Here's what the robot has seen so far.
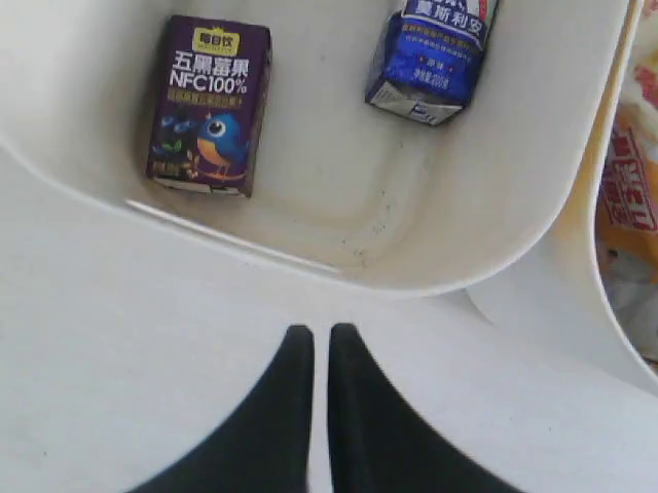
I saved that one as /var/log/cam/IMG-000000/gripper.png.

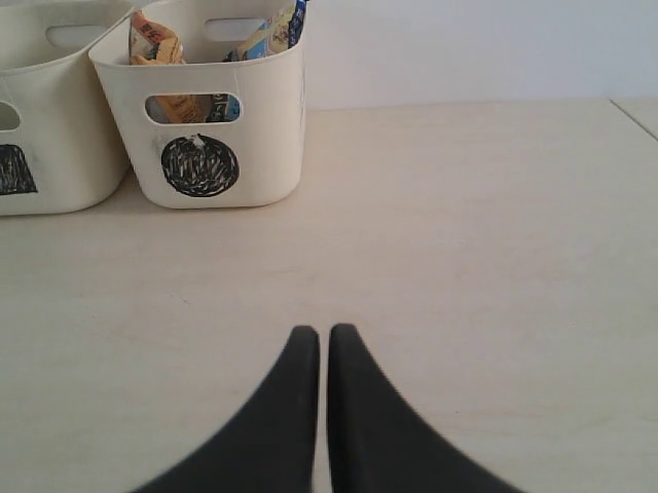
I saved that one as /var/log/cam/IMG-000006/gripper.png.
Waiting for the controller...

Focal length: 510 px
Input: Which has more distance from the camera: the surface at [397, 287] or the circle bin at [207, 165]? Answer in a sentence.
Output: Of the circle bin at [207, 165] and the surface at [397, 287], the one with the larger depth is the circle bin at [207, 165].
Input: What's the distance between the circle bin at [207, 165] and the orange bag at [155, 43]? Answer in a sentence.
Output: The vector from the circle bin at [207, 165] to the orange bag at [155, 43] has a length of 0.135 m.
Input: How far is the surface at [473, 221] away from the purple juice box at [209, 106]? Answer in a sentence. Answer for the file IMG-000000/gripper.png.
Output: From the surface at [473, 221] to the purple juice box at [209, 106] it is 0.134 m.
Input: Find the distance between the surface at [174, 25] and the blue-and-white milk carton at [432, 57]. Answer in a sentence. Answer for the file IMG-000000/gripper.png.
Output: distance from the surface at [174, 25] to the blue-and-white milk carton at [432, 57] is roughly 0.124 m
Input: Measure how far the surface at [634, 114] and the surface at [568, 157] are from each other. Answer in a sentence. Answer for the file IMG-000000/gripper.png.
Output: The Euclidean distance from the surface at [634, 114] to the surface at [568, 157] measures 0.051 m.
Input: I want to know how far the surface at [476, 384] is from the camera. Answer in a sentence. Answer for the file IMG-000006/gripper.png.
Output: Along the camera's viewing axis, the surface at [476, 384] is 0.313 m out.
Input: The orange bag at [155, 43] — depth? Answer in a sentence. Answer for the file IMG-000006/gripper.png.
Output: Judging by eye, the orange bag at [155, 43] is 0.481 m from the camera.
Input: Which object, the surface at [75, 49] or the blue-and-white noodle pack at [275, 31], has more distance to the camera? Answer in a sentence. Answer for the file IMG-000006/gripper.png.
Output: Of the pair the surface at [75, 49] and the blue-and-white noodle pack at [275, 31], the one farther out is the surface at [75, 49].
